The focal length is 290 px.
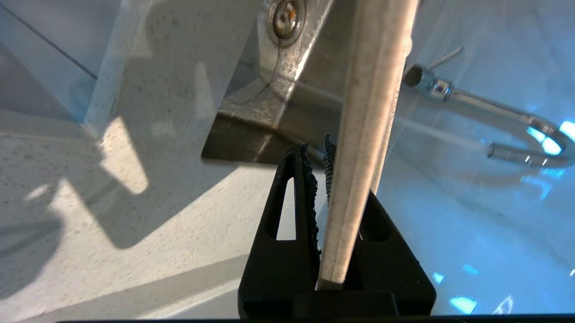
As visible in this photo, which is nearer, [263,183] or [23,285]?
[23,285]

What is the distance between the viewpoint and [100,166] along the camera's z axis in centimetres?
23.2

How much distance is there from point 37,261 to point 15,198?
6.2 cm

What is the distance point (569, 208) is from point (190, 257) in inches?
25.83

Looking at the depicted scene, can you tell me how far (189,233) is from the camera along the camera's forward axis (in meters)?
0.351

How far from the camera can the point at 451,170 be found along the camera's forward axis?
0.612 meters

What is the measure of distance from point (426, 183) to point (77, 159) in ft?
2.070

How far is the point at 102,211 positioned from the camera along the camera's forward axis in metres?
0.250

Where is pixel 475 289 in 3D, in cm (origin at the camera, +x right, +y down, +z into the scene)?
(38.7, 26.1, 58.5)

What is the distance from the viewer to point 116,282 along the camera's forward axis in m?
0.298

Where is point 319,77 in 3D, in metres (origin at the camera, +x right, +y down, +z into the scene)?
(0.076, -0.199, 0.679)

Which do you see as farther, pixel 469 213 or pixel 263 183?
pixel 469 213

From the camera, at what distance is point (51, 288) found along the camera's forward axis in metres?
0.247

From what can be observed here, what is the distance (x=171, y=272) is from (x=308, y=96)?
1.594 ft

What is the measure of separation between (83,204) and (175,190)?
84mm

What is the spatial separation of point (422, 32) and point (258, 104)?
15.08 inches

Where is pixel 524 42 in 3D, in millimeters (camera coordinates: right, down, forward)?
(470, -237, 563)

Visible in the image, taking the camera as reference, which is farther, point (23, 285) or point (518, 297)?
point (518, 297)

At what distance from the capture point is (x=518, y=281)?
0.554 metres

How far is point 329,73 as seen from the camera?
0.667m

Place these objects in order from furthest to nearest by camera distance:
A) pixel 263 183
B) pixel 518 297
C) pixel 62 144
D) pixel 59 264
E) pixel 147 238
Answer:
pixel 518 297 → pixel 263 183 → pixel 147 238 → pixel 59 264 → pixel 62 144

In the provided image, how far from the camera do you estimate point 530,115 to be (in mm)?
498

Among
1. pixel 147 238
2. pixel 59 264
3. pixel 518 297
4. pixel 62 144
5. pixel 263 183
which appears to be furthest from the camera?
pixel 518 297
